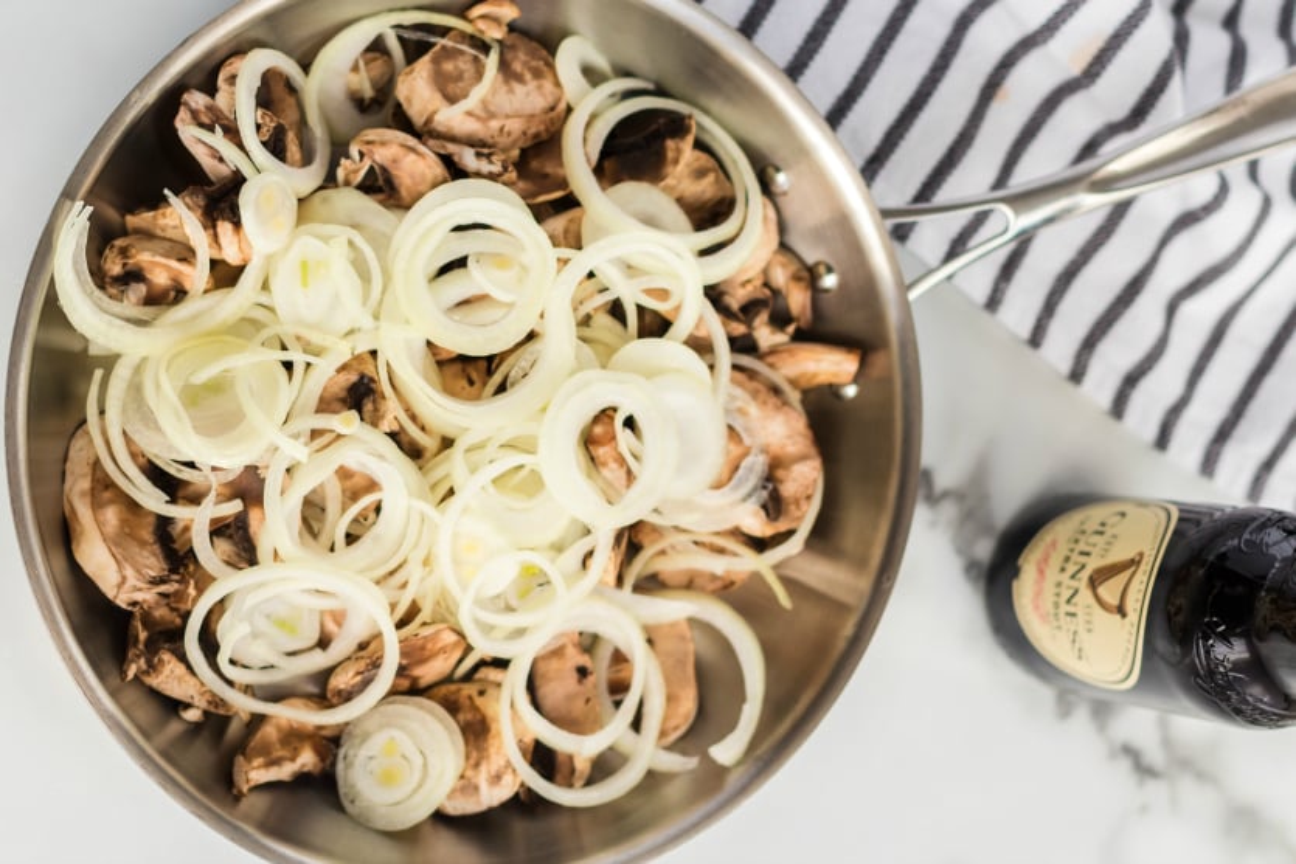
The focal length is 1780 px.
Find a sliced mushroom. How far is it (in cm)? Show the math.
Pixel: (118, 537)
Opposite edges: (69, 442), (174, 607)
Apparent size = sqrt((174 - 69)**2 + (607 - 442)**2) = 196 px
Actual size ~ 5.4 cm
Distance = focal length * actual size / apparent size = 1780 * 5.4 / 196 = 49.0 cm
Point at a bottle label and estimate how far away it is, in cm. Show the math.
Pixel: (1093, 588)
Opposite edges: (1067, 673), (1121, 501)
Apparent size = sqrt((1121 - 1067)**2 + (673 - 501)**2) = 180 px
Actual size ~ 5.6 cm
Distance = focal length * actual size / apparent size = 1780 * 5.6 / 180 = 55.4 cm
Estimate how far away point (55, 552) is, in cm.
48.7
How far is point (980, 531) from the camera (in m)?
0.610
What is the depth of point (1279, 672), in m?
0.501
